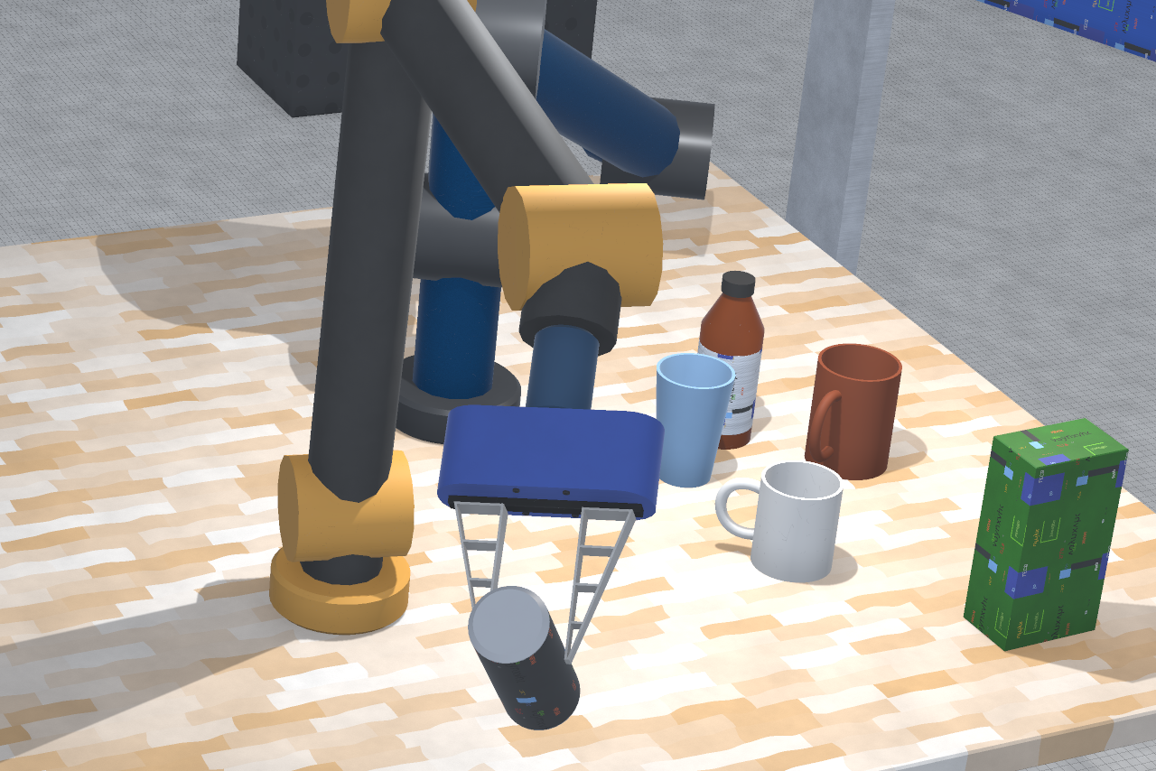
viewer distance to the can @ (524, 657) (m)	2.1
viewer distance to the mug @ (853, 410) (m)	3.0
viewer distance to the point at (988, 477) (m)	2.8
viewer distance to the point at (1079, 119) (m)	6.3
viewer distance to the point at (686, 385) (m)	3.0
viewer distance to the point at (392, 758) (m)	2.6
